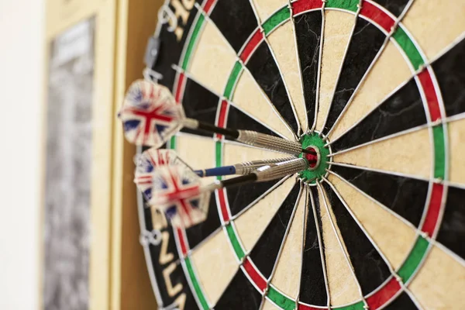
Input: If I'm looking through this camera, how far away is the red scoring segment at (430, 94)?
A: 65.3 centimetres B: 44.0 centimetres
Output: B
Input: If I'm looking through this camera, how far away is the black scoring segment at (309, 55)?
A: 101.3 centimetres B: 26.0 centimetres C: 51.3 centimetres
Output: C
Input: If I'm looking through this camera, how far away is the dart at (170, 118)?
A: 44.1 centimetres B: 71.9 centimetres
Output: A
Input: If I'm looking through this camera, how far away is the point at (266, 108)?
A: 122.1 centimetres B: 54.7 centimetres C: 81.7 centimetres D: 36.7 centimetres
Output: B
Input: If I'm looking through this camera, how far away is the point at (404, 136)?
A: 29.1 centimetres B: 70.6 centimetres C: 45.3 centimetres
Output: C
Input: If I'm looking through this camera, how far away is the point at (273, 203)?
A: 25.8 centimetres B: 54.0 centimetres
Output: B
